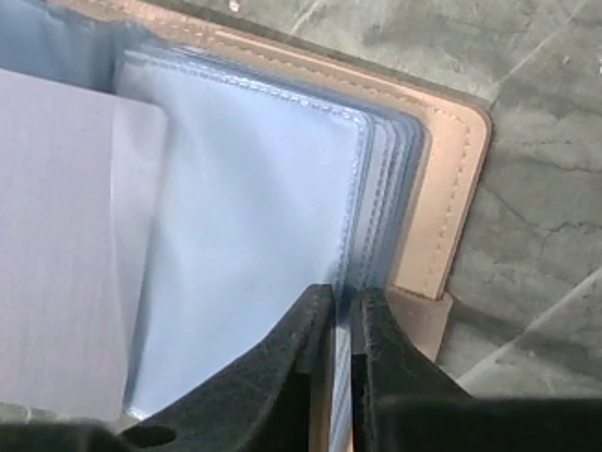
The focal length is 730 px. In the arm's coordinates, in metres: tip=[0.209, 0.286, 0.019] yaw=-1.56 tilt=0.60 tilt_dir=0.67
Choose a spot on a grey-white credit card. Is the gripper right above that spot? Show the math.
Grey-white credit card: at (15, 314)
Where the gripper would land: (378, 269)
Gap right in the image ≈ -0.078 m
Gap up in the image ≈ -0.013 m
Image right, in the arm's axes = (cos(yaw), sin(yaw)) = (cos(-1.56), sin(-1.56)) = (0.011, -1.000)
Image up, in the arm's axes = (-sin(yaw), cos(yaw)) = (1.000, 0.011)
Move = gap right × image right + gap up × image up = -0.078 × (0.011, -1.000) + (-0.013) × (1.000, 0.011) = (-0.014, 0.078) m
Goal = tip + move = (0.209, 0.286) + (-0.014, 0.078) = (0.195, 0.364) m
Distance to move = √((-0.014)² + 0.078²) = 0.079 m
Lined up (within 0.02 m)? 0.079 ≥ 0.02, so no
